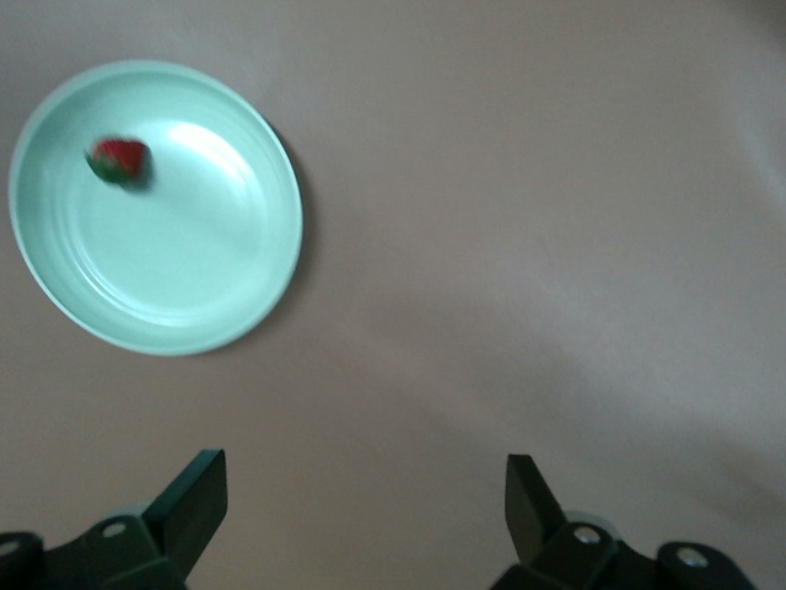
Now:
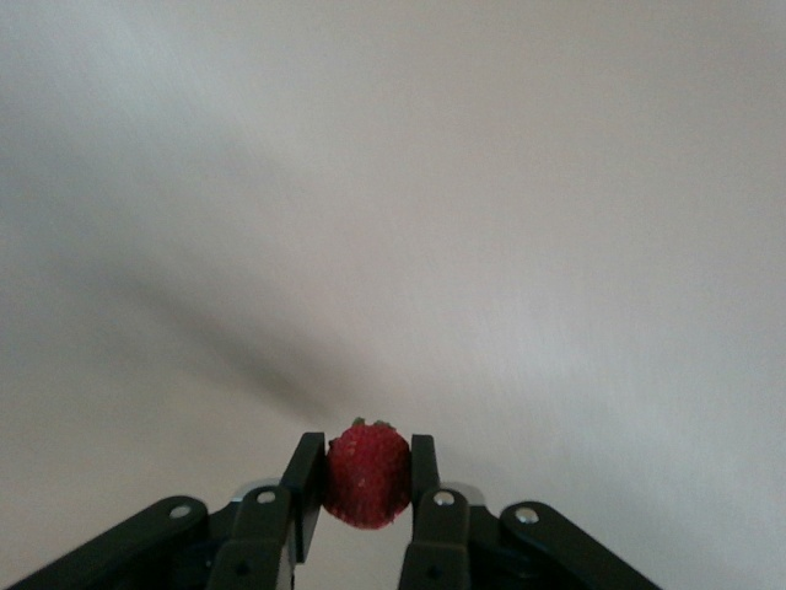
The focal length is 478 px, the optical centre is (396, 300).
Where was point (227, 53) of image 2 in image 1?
[503, 285]
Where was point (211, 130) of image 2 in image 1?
[495, 325]
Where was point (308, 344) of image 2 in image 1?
[542, 428]
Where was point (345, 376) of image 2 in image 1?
[560, 443]
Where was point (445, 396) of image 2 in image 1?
[611, 450]
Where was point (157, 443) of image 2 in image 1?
[466, 480]
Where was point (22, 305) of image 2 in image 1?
[401, 418]
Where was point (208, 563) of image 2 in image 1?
on the gripper
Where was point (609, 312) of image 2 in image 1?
[702, 402]
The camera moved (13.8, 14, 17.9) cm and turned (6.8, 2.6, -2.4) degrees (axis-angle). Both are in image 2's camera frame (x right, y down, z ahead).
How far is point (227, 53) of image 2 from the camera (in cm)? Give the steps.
In image 1: (503, 285)
Lens distortion: small
Corrected for the turn = (503, 285) rotated by (-6.8, -2.6, 2.4) degrees = (480, 346)
Disparity in y = 346 - 53 = 293 px
Pixels from centre = 346 - 300 = 46 px
Depth = (focal length * move down - pixels from centre * move ahead) / disparity = (478 * 14 - 46 * 17.9) / 293 = (6692 - 823.4) / 293 = 5868.6 / 293 = 20.0 cm
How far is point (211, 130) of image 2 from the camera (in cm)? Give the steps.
In image 1: (495, 325)
Lens distortion: small
Corrected for the turn = (495, 325) rotated by (-6.8, -2.6, 2.4) degrees = (471, 386)
Disparity in x = 471 - 211 = 260 px
Pixels from centre = 471 - 396 = 75 px
Depth = (focal length * move right - pixels from centre * move ahead) / disparity = (478 * 13.8 - 75 * 17.9) / 260 = (6596.4 - 1342.5) / 260 = 5253.9 / 260 = 20.2 cm
